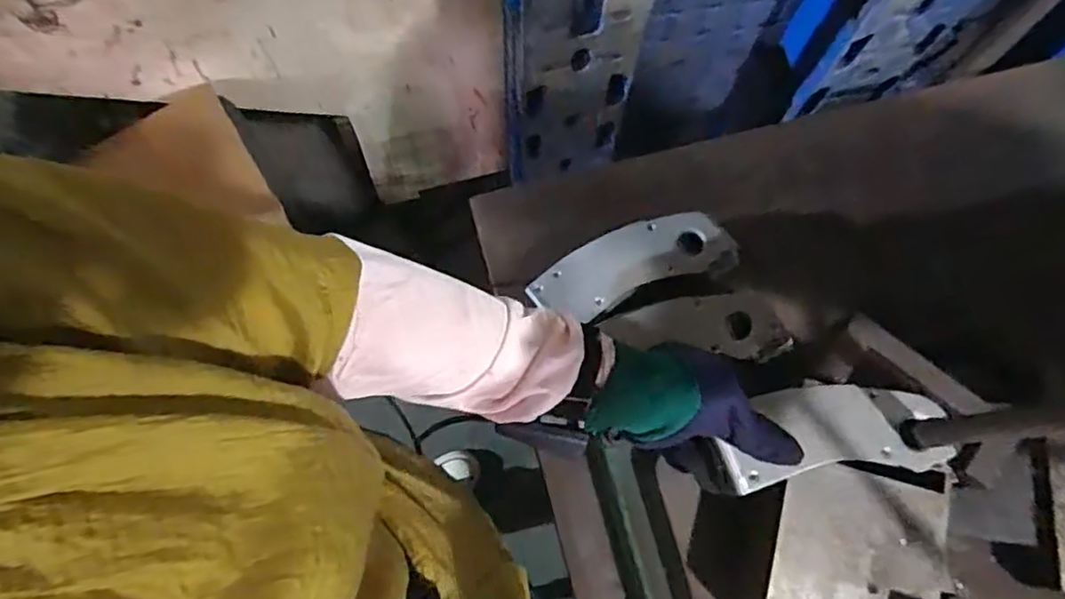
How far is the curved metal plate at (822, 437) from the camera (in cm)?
46.9
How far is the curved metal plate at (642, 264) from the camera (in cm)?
58.7
